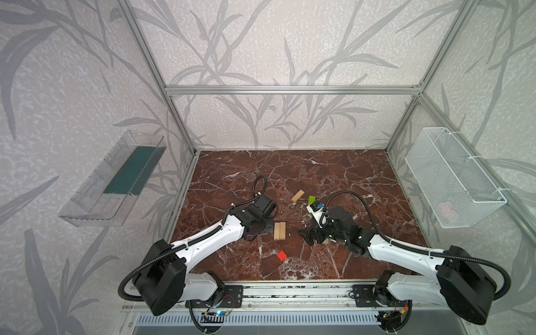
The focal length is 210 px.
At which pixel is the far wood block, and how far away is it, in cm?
(298, 194), 103.3 cm
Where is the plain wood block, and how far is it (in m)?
(276, 226), 0.917 m
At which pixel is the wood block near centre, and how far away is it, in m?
(282, 226), 0.923 m
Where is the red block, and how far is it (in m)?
(282, 255), 0.844 m
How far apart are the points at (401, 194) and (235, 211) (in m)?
0.869
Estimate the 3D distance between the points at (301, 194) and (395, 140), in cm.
65.8
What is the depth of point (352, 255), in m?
0.850
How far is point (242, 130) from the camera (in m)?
1.182
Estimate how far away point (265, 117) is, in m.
1.116
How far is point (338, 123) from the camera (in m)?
1.151
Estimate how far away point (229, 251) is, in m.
0.866
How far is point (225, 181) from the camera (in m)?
1.101
